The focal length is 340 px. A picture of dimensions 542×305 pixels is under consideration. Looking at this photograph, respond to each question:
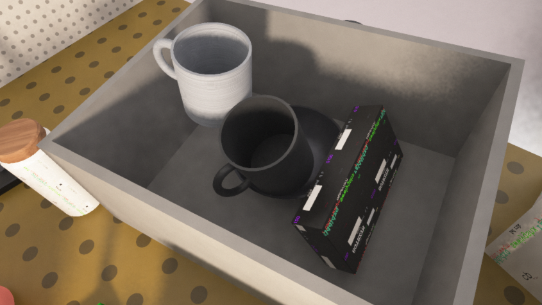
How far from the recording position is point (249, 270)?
0.290 metres

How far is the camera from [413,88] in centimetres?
42.4

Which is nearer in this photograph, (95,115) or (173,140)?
(95,115)

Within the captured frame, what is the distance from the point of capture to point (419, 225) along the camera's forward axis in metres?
0.426

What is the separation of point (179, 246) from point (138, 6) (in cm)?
65.0

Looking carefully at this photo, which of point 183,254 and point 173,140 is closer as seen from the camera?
point 183,254

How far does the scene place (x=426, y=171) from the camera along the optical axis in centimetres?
47.0

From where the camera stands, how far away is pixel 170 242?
398 millimetres

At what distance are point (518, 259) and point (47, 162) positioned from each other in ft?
1.751

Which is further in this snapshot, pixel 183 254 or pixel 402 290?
pixel 183 254

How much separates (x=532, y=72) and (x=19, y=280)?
193.0cm

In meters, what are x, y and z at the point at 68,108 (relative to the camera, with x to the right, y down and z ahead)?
(-0.369, -0.081, 0.625)

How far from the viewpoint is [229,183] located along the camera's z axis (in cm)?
49.1

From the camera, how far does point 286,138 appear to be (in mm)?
456

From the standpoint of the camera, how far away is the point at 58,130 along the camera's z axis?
35.3 cm

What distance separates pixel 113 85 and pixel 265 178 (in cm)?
20.4

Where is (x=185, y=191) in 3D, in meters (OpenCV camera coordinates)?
(-0.124, 0.056, 0.491)
